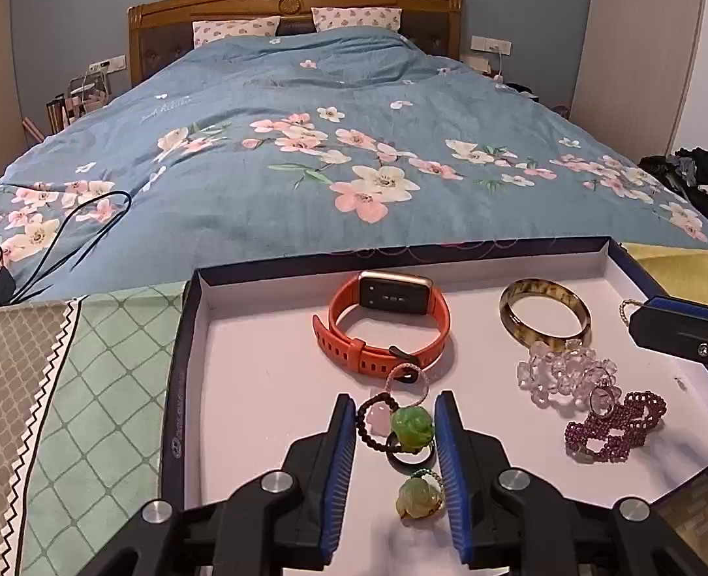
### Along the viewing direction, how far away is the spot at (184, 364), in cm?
Approximately 18.1 cm.

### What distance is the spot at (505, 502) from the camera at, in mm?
69 mm.

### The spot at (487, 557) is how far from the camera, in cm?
Estimated at 6.0 cm.

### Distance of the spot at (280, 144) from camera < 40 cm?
No

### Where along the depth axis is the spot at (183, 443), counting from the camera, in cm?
That's 14.9 cm.

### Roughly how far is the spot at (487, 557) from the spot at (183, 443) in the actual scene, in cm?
About 13.2 cm apart.

